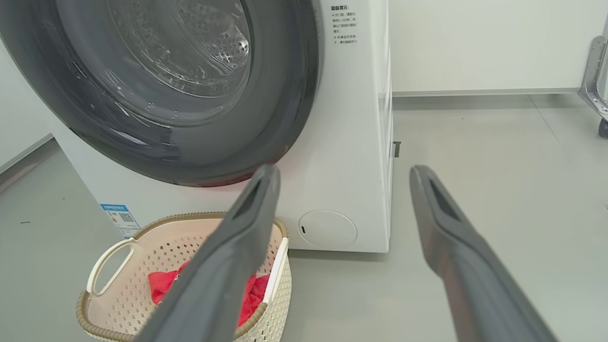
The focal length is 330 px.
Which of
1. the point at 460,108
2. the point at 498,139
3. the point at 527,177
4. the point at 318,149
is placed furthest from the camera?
the point at 460,108

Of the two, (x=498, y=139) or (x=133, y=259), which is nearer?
(x=133, y=259)

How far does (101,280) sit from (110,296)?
22.3 cm

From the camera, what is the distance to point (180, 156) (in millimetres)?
528

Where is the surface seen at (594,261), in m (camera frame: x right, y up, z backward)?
(0.525, -0.165, -0.545)

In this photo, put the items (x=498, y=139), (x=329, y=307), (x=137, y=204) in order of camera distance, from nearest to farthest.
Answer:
1. (x=329, y=307)
2. (x=137, y=204)
3. (x=498, y=139)

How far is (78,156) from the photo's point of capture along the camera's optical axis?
24.97 inches

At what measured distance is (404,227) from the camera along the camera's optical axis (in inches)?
27.48

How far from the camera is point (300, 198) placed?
0.567 meters

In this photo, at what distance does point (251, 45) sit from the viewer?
1.328 feet

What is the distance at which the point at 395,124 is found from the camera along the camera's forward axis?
1.076m

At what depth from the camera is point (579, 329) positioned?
461 millimetres

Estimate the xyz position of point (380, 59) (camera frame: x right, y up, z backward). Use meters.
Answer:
(0.107, 0.159, -0.458)

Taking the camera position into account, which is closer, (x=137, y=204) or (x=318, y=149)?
(x=318, y=149)

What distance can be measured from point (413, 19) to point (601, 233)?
70.1 centimetres

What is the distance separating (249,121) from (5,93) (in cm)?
109.3

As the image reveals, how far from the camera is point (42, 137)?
121.1 centimetres

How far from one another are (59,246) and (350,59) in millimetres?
852

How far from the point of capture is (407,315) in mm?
538

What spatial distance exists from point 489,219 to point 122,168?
73.1 centimetres

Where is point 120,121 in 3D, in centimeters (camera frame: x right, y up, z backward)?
(-28.8, 7.9, -54.1)

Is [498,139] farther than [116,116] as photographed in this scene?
Yes

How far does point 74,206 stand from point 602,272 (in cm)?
126.8
